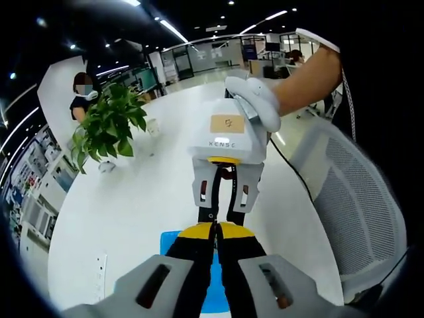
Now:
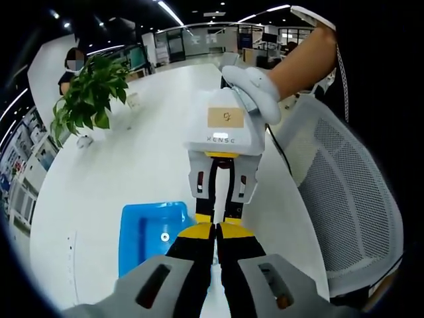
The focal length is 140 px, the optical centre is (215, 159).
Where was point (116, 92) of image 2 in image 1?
[137, 121]
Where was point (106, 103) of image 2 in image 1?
[127, 131]
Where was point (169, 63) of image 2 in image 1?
[178, 81]
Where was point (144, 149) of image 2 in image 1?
[170, 177]
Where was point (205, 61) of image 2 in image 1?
[213, 78]
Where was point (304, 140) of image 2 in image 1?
[317, 160]
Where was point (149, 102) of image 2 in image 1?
[167, 127]
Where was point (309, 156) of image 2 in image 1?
[322, 174]
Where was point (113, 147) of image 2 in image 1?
[138, 174]
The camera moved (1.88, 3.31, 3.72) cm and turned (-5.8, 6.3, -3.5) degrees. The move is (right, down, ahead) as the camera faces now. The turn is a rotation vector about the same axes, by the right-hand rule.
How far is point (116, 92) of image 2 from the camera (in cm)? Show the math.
Match in image 1: (137, 121)
Lens distortion: too large to triangulate
Depth ≈ 35.6 cm
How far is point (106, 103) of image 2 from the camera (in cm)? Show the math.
Match in image 1: (127, 131)
Lens distortion: too large to triangulate
Depth ≈ 35.5 cm
